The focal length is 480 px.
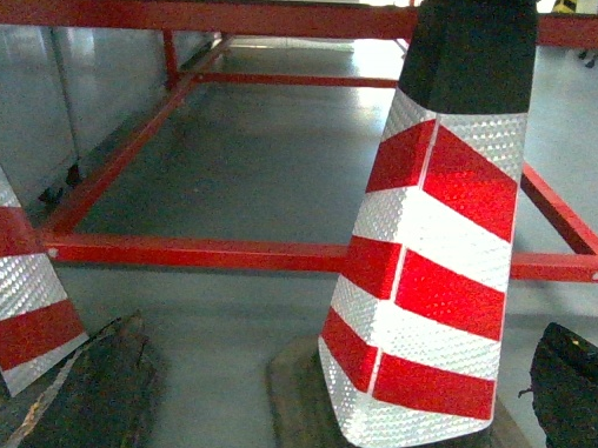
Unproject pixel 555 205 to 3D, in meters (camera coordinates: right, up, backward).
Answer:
(0.584, 0.043, -1.080)

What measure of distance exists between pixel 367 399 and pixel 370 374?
0.114ft

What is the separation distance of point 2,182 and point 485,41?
49.6 cm

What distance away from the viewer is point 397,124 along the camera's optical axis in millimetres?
491

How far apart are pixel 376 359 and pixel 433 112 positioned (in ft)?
0.910

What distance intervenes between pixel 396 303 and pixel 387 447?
0.208 metres

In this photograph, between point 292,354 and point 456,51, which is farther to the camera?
point 292,354

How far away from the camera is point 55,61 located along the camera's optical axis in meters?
1.155

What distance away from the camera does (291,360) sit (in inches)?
31.47

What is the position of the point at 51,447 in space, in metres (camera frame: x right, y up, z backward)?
(-0.036, -0.033, -0.069)

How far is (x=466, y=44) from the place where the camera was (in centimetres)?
41.5

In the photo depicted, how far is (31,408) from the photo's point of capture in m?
0.069

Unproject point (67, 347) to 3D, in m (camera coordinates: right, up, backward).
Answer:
(-0.292, -0.157, -0.598)

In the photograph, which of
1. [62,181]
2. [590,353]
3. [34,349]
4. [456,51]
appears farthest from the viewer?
[62,181]

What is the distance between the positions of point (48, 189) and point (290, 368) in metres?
0.812

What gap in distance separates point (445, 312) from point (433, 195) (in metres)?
0.141

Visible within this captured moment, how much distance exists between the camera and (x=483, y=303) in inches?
20.68

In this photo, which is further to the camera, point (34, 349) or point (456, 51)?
point (34, 349)

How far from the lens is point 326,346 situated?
2.217ft

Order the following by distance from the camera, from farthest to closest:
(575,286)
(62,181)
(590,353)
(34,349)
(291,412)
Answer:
(62,181) → (575,286) → (291,412) → (34,349) → (590,353)

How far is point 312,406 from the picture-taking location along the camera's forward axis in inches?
28.20

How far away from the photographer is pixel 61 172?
1.228 meters

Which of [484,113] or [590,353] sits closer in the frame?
[590,353]
